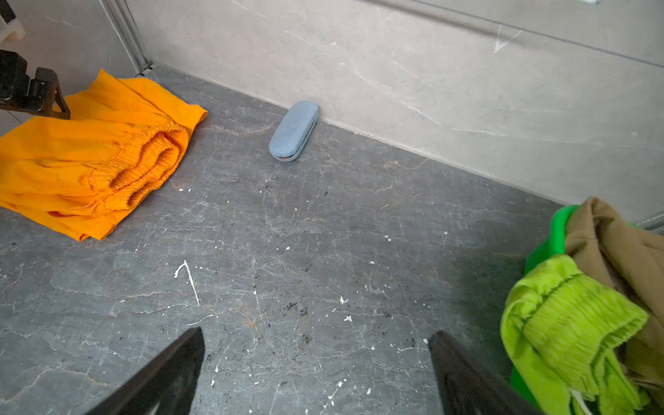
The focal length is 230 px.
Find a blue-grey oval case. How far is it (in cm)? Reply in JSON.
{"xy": [289, 139], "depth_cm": 44.6}
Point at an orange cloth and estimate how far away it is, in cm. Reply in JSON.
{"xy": [81, 167], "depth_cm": 35.3}
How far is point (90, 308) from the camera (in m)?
0.310
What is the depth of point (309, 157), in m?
0.471
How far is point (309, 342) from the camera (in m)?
0.312
